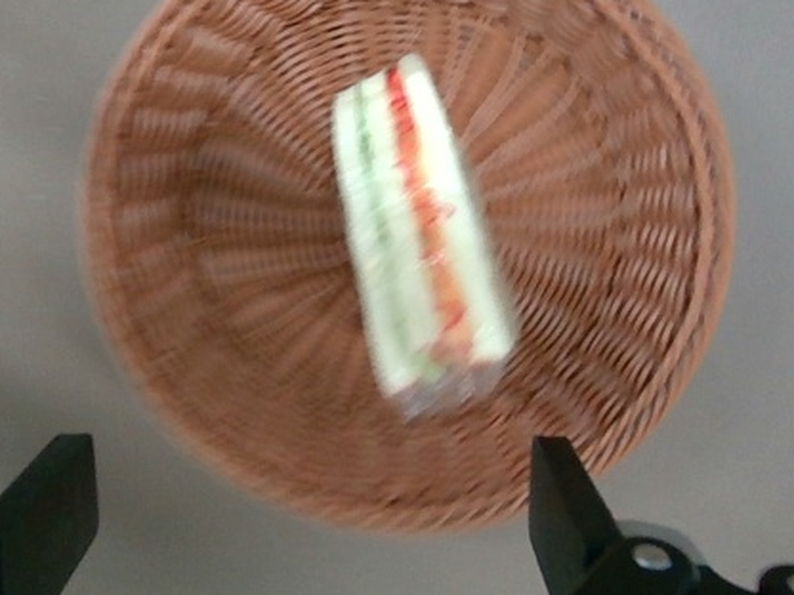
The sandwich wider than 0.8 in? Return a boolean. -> true
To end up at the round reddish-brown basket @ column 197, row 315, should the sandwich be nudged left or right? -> left
